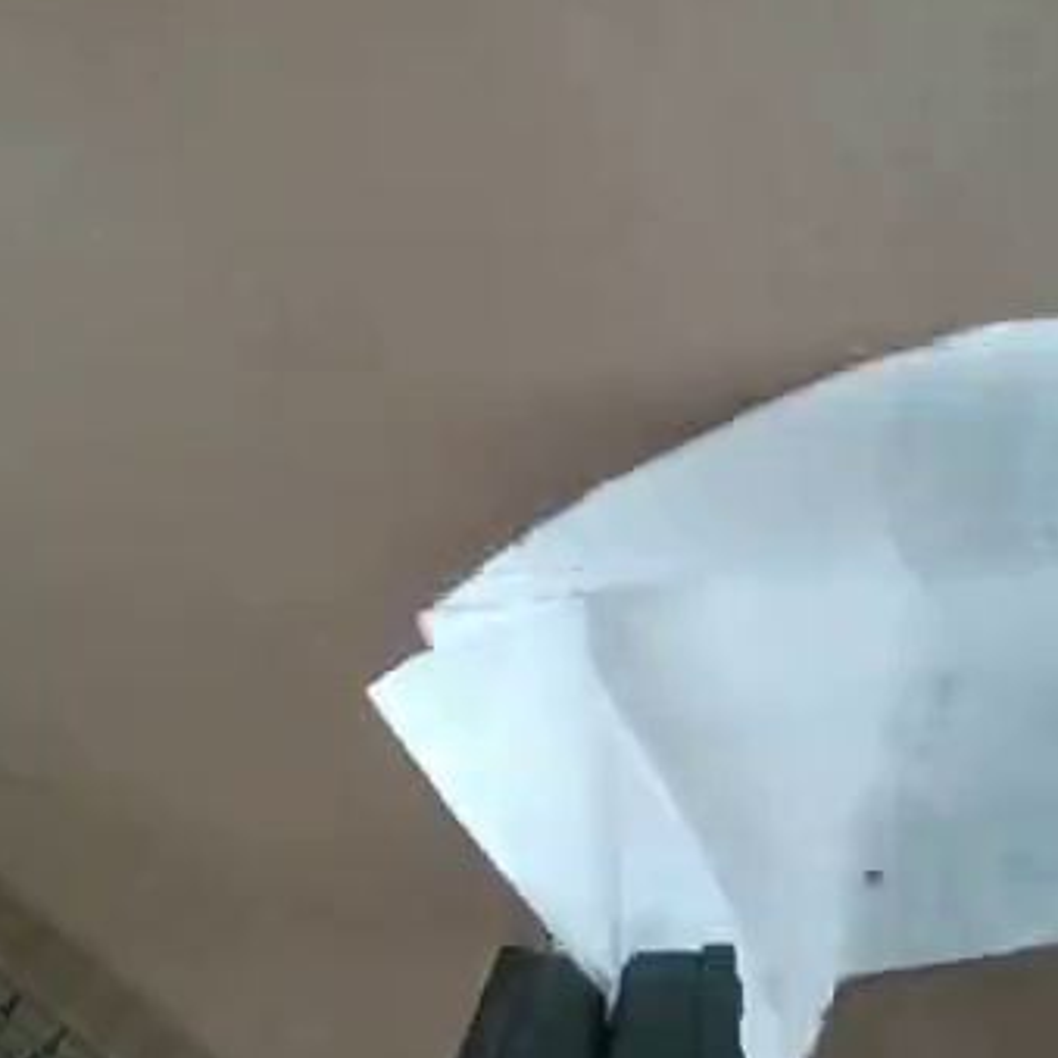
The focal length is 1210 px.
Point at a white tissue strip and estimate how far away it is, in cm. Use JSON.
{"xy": [847, 697], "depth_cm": 22.3}
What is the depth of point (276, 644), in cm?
24.6
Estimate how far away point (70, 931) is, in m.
0.284
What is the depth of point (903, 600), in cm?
21.5
